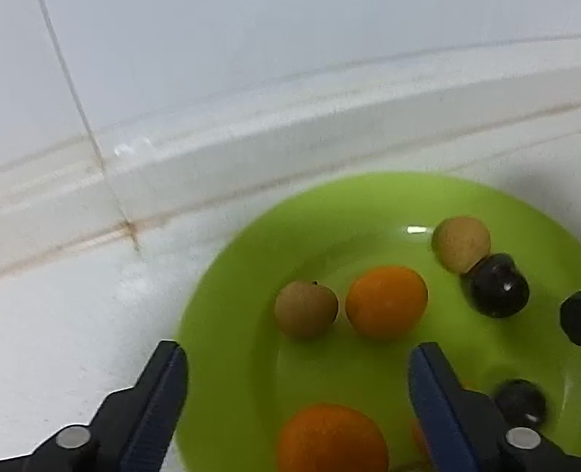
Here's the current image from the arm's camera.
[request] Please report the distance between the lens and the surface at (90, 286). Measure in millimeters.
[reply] 238
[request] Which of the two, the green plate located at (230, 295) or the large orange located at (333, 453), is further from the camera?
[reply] green plate
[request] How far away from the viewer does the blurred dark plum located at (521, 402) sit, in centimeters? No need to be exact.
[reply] 15
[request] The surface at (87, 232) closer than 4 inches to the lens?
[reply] nope
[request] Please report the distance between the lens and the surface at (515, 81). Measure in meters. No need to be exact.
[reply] 0.28
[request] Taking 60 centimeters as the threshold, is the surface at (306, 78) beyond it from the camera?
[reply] nope
